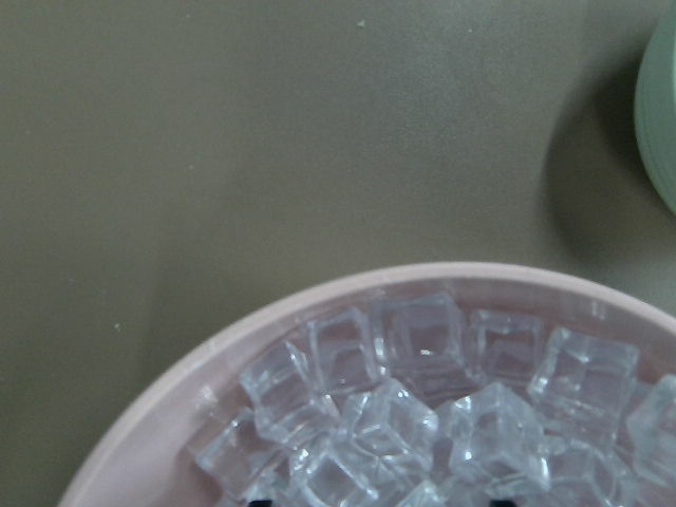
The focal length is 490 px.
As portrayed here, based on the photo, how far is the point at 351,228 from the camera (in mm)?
206

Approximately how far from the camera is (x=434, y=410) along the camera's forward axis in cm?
17.9

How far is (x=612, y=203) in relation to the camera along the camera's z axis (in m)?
0.21

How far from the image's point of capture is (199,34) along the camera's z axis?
0.21 m

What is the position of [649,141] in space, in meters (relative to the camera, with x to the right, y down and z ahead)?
(0.110, -0.040, 0.174)

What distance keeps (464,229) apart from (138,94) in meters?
0.15

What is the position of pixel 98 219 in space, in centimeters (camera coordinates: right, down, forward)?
(-10.0, -1.4, 20.3)

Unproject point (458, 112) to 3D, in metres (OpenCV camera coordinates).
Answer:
(0.051, -0.060, 0.209)

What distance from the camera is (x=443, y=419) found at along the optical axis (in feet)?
0.57

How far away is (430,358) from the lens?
0.19m

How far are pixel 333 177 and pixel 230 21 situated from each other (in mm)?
79

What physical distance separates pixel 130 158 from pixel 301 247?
8.0 cm

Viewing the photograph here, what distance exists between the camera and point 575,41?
0.21 m

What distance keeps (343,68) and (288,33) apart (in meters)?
0.03

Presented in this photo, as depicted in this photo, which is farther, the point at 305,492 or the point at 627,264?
the point at 627,264

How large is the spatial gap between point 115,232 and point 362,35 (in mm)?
133

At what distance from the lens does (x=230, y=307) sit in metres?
0.20

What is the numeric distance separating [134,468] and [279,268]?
0.307ft

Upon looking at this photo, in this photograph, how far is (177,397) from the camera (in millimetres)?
192

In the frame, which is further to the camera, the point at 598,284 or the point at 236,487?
the point at 598,284

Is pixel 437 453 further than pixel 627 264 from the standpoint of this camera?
No
